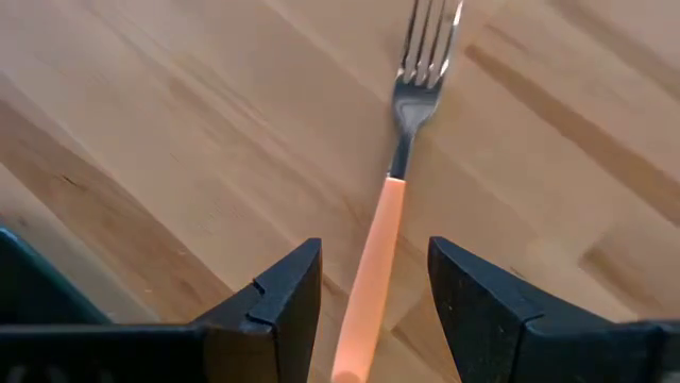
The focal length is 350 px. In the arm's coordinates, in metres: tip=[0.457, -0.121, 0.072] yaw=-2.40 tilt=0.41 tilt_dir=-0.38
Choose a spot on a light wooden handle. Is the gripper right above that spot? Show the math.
Light wooden handle: at (359, 330)
Spot straight below the gripper: (391, 229)
Offset right in the picture ≈ -0.016 m
Offset up in the picture ≈ -0.052 m
Picture right, in the arm's axes = (cos(yaw), sin(yaw)) = (cos(-2.40), sin(-2.40)) = (-0.737, -0.675)
Picture up, in the arm's axes = (-sin(yaw), cos(yaw)) = (0.675, -0.737)
Move = offset right × picture right + offset up × picture up = -0.016 × (-0.737, -0.675) + (-0.052) × (0.675, -0.737) = (-0.023, 0.049) m
New position = tip + move = (0.457, -0.121) + (-0.023, 0.049) = (0.434, -0.072) m
Length of the move = √((-0.023)² + 0.049²) = 0.054 m
Lined up (within 0.02 m)? 0.054 ≥ 0.02, so no
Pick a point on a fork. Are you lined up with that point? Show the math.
Fork: at (419, 81)
Spot straight below the gripper: (391, 229)
Offset right in the picture ≈ 0.014 m
Offset up in the picture ≈ 0.076 m
Picture right, in the arm's axes = (cos(yaw), sin(yaw)) = (cos(-2.40), sin(-2.40)) = (-0.737, -0.675)
Picture up, in the arm's axes = (-sin(yaw), cos(yaw)) = (0.675, -0.737)
Move = offset right × picture right + offset up × picture up = 0.014 × (-0.737, -0.675) + 0.076 × (0.675, -0.737) = (0.041, -0.065) m
New position = tip + move = (0.457, -0.121) + (0.041, -0.065) = (0.498, -0.186) m
Length of the move = √(0.041² + (-0.065)²) = 0.077 m
Lined up (within 0.02 m)? 0.077 ≥ 0.02, so no
